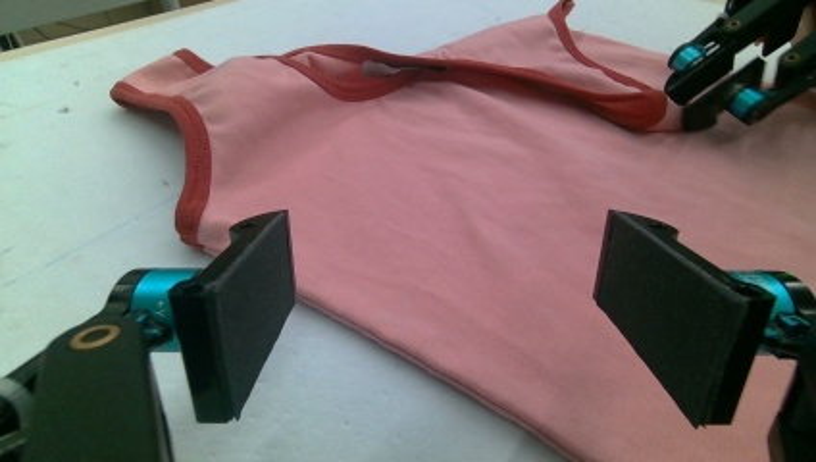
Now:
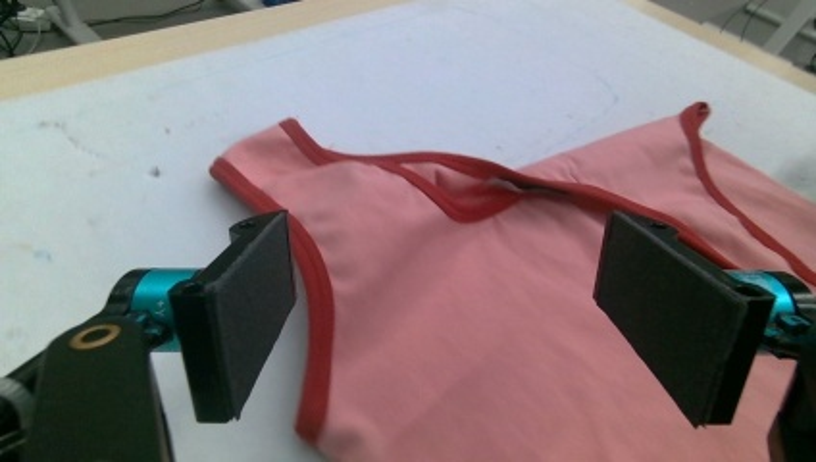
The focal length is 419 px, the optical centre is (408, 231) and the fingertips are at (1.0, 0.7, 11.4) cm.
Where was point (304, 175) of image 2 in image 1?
[194, 78]
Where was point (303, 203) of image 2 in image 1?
[192, 97]
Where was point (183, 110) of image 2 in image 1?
[92, 70]
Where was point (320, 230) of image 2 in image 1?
[207, 110]
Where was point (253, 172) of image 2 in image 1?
[148, 86]
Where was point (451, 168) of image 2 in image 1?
[325, 55]
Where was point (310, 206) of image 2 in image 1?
[200, 97]
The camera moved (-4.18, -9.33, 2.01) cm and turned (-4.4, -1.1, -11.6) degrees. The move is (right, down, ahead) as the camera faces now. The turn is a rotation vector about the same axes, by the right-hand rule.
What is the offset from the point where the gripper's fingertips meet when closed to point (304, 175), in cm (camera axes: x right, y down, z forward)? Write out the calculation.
Match in image 1: (194, 78)
Lens distortion: small
With the camera's turn undone = (194, 78) rotated by (4.4, 1.1, 11.6) degrees = (236, 1)
Disparity in y = 1 - 175 = -174 px
Pixels from centre = 1 - 231 = -230 px
Depth = (focal length × move down - pixels from centre × move ahead) / disparity = (419 × (-9.33) - (-230) × 2.01) / (-174) = (-3909.27 - (-462.3)) / (-174) = -3446.97 / (-174) = 19.8 cm
Right of the camera = (x - centre x) × depth / focal length = (304 - 408) × 19.8 / 419 = -4.9 cm
Down from the camera = (y - centre y) × depth / focal length = (175 - 231) × 19.8 / 419 = -2.6 cm
From the fingertips = (right, down, depth) - fingertips = (-4.9, -2.6, 19.8) - (1.0, 0.7, 11.4) = (-5.9, -3.3, 8.4) cm
Between the fingers? no
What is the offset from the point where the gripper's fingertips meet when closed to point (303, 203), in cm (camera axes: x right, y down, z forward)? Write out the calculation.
Match in image 1: (192, 97)
Lens distortion: small
With the camera's turn undone = (192, 97) rotated by (4.4, 1.1, 11.6) degrees = (231, 21)
Disparity in y = 21 - 203 = -182 px
Pixels from centre = 21 - 231 = -210 px
Depth = (focal length × move down - pixels from centre × move ahead) / disparity = (419 × (-9.33) - (-210) × 2.01) / (-182) = (-3909.27 - (-422.1)) / (-182) = -3487.17 / (-182) = 19.2 cm
Right of the camera = (x - centre x) × depth / focal length = (303 - 408) × 19.2 / 419 = -4.8 cm
Down from the camera = (y - centre y) × depth / focal length = (203 - 231) × 19.2 / 419 = -1.3 cm
From the fingertips = (right, down, depth) - fingertips = (-4.8, -1.3, 19.2) - (1.0, 0.7, 11.4) = (-5.8, -2.0, 7.8) cm
Between the fingers? no
